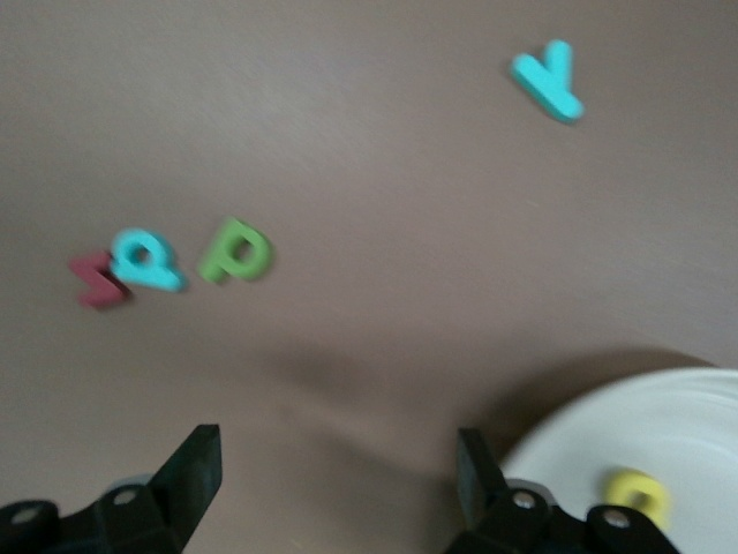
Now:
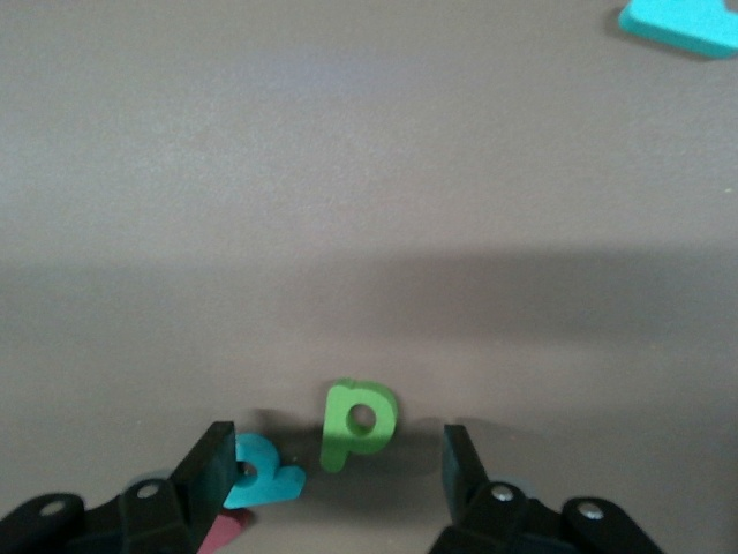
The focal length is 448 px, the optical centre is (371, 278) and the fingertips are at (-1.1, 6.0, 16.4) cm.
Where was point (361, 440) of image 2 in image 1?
[236, 266]
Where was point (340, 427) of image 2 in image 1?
[223, 249]
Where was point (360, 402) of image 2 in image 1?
[244, 236]
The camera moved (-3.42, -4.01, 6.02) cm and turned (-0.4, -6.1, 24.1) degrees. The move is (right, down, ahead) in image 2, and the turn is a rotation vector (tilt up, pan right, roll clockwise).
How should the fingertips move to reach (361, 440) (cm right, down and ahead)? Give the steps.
Same point in image 1: (236, 266)
Lens distortion: small
With the camera's turn undone = (236, 266) rotated by (0.4, 6.1, -24.1) degrees = (291, 308)
Parallax in y = 308 - 440 = -132 px
Pixels from centre = 308 - 278 = 30 px
Depth = (focal length × move down - pixels from centre × move ahead) / parallax = (448 × (-4.01) - 30 × 6.02) / (-132) = (-1796.48 - 180.6) / (-132) = -1977.08 / (-132) = 15.0 cm
Right of the camera = (x - centre x) × depth / focal length = (361 - 371) × 15.0 / 448 = -0.3 cm
Down from the camera = (y - centre y) × depth / focal length = (440 - 278) × 15.0 / 448 = 5.4 cm
Offset = (right, down, depth) - fingertips = (-0.3, 5.4, 15.0) - (-1.1, 6.0, 16.4) = (0.8, -0.6, -1.4) cm
Between the fingers? yes
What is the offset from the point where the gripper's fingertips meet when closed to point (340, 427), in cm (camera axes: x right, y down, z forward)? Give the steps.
Same point in image 1: (223, 249)
Lens distortion: small
With the camera's turn undone = (223, 249) rotated by (0.4, 6.1, -24.1) degrees = (273, 298)
Parallax in y = 298 - 427 = -129 px
Pixels from centre = 298 - 278 = 20 px
Depth = (focal length × move down - pixels from centre × move ahead) / parallax = (448 × (-4.01) - 20 × 6.02) / (-129) = (-1796.48 - 120.4) / (-129) = -1916.88 / (-129) = 14.9 cm
Right of the camera = (x - centre x) × depth / focal length = (340 - 371) × 14.9 / 448 = -1.0 cm
Down from the camera = (y - centre y) × depth / focal length = (427 - 278) × 14.9 / 448 = 5.0 cm
Offset = (right, down, depth) - fingertips = (-1.0, 5.0, 14.9) - (-1.1, 6.0, 16.4) = (0.1, -1.0, -1.5) cm
Between the fingers? maybe
